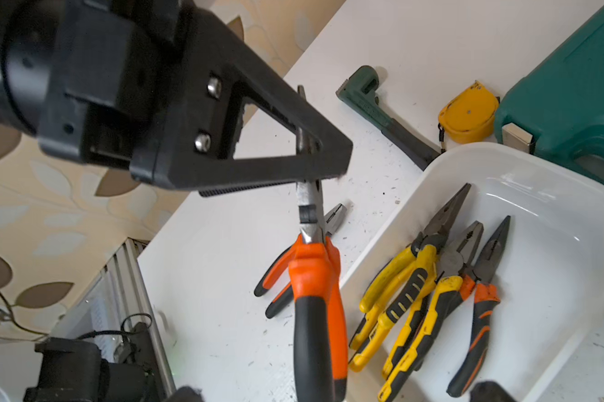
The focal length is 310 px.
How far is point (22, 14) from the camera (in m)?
0.111
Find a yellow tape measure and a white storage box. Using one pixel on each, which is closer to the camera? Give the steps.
Yellow tape measure: at (467, 112), depth ≈ 34.3 cm
White storage box: at (550, 227), depth ≈ 27.9 cm
Depths: 27.9 < 34.3
Closer: white storage box
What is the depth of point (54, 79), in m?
0.106
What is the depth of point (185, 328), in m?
0.464
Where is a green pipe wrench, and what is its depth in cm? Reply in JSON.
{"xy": [380, 117], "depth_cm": 41.0}
